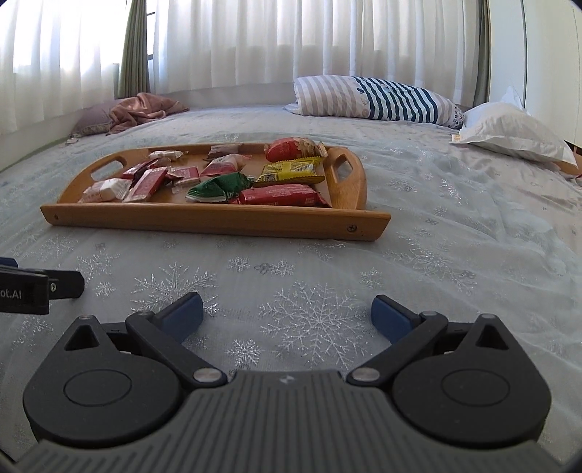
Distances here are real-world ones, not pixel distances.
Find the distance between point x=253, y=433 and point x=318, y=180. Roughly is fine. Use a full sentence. Point x=318, y=180 lies at a distance from point x=253, y=433 of about 26 centimetres.
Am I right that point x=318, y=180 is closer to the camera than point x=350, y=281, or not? no
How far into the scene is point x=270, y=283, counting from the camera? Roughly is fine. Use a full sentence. Seen from the camera, point x=270, y=283 lies at a depth of 17 centimetres.
